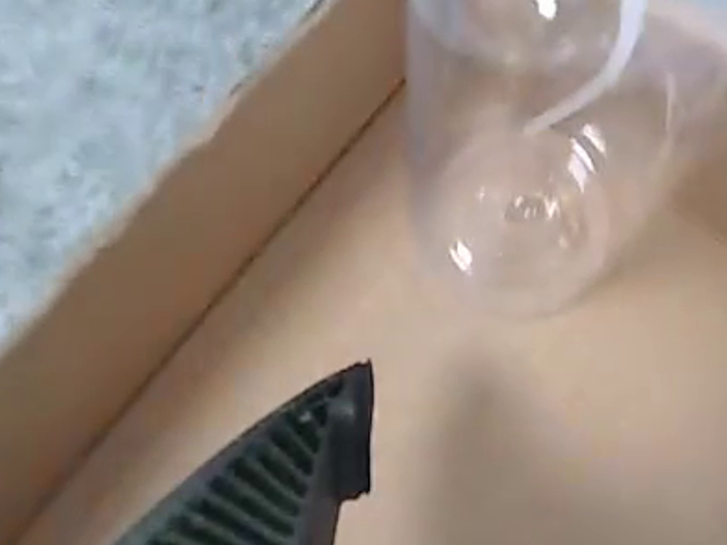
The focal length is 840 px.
<question>what depth is point 564,430 at
Report lengths in cm. A rough figure will do. Number only.</question>
<answer>19</answer>
<question>Depth reading at point 149,153? Report lengths in cm. A rough figure will do. Number only.</question>
<answer>22</answer>
<question>How far would I have to move to get from point 690,536 to point 225,23 in a straight line? Report lengths in cm. A rough figure will do. Number only.</question>
<answer>18</answer>
<question>Can you tell me whether point 543,527 or point 225,23 is closer to the camera?</question>
<answer>point 543,527</answer>
<question>Is point 363,311 nearer than 9.5 cm to the camera or not? Return a boolean.</question>
<answer>false</answer>
<question>Using depth, how far is point 564,430 from point 709,486? Report lengths in cm. A rough figure will do. Number only.</question>
<answer>4</answer>
<question>I need to know if point 690,536 is closer than 10 cm to the camera. Return a boolean.</question>
<answer>false</answer>
